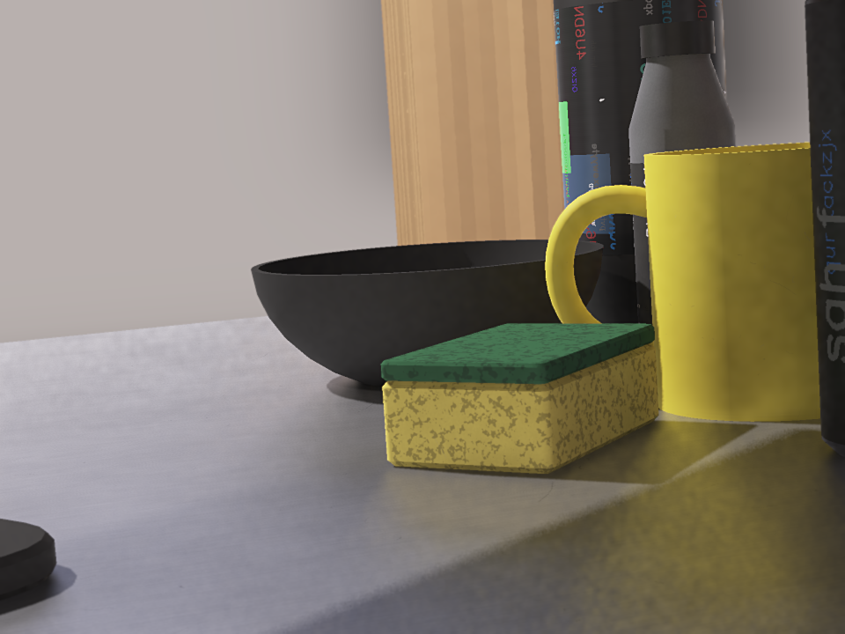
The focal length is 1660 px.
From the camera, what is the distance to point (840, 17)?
0.451m

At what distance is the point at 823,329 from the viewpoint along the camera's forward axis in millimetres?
473

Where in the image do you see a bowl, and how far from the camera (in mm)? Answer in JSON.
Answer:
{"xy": [409, 302], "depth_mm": 612}

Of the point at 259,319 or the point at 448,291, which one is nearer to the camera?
the point at 448,291

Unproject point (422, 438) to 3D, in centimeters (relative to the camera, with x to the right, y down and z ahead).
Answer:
(0.0, 3.6, 49.6)

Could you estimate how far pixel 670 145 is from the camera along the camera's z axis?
0.662 metres

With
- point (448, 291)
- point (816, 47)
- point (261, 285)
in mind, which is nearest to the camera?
point (816, 47)

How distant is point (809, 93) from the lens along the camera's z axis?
0.471 metres

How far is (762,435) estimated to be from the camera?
51.5cm

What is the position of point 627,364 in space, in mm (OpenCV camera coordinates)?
(65, 15, 525)

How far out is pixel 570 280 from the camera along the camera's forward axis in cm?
58.3

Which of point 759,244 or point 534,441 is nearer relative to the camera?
point 534,441

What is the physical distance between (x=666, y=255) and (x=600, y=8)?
203 mm

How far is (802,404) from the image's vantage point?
53.5 cm

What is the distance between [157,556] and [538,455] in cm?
12.0

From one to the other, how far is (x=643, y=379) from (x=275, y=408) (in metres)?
0.157

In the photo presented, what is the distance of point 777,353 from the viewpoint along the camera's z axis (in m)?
0.533

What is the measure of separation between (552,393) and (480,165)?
100.95 inches
